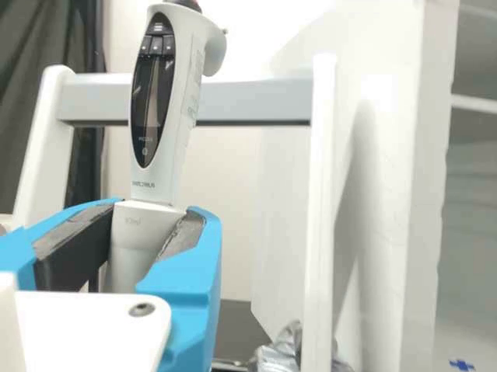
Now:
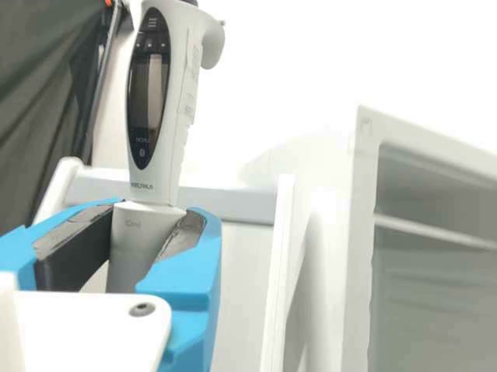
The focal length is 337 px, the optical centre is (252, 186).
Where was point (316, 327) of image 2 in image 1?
[371, 239]
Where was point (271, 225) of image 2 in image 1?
[308, 123]
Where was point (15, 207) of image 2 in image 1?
hidden
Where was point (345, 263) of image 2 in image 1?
[411, 161]
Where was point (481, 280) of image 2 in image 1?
out of view
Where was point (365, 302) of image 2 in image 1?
[436, 207]
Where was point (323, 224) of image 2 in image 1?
[378, 114]
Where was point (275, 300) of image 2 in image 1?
[320, 213]
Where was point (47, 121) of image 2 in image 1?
[53, 40]
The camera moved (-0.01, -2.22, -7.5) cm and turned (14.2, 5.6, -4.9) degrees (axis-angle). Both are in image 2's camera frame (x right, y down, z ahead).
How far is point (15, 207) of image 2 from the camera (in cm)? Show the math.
Same point in image 1: hidden, so can't triangulate
Estimated depth ≈ 109.9 cm
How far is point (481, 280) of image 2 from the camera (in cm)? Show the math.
Same point in image 1: out of view, so can't triangulate
Estimated depth ≈ 51.7 cm
